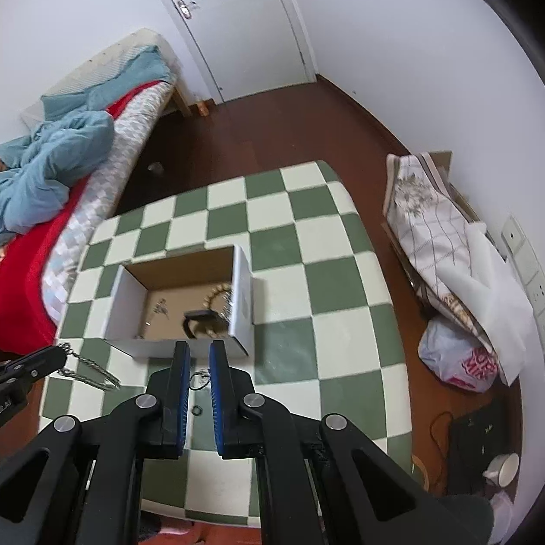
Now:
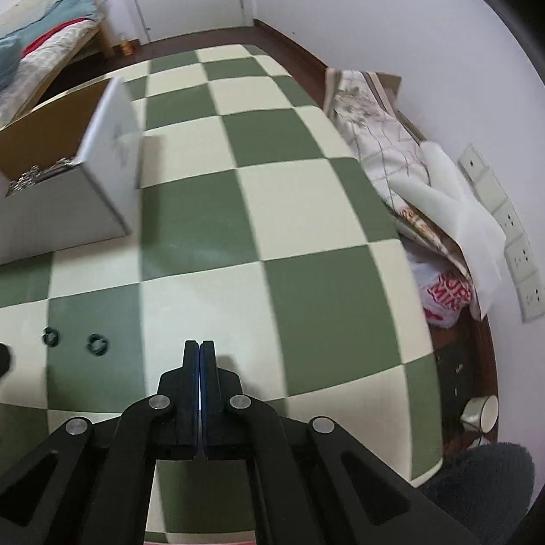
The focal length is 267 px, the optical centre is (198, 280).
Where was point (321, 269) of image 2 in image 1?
[350, 384]
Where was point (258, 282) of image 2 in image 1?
[316, 392]
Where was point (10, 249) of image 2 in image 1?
[165, 353]
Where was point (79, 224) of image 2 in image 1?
hidden
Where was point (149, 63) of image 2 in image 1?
[244, 182]
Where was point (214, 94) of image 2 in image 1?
[299, 238]
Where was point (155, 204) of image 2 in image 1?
[262, 338]
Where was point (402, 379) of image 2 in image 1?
[386, 445]
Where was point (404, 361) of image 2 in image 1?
[388, 435]
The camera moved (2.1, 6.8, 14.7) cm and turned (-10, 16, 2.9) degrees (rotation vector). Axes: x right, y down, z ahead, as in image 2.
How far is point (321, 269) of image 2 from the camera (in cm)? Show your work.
Match in image 1: (350, 384)
Lens distortion: too large to triangulate
Depth ≈ 15.0 cm
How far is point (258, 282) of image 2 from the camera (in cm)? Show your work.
Match in image 1: (316, 392)
Lens distortion: too large to triangulate
Depth ≈ 15.4 cm
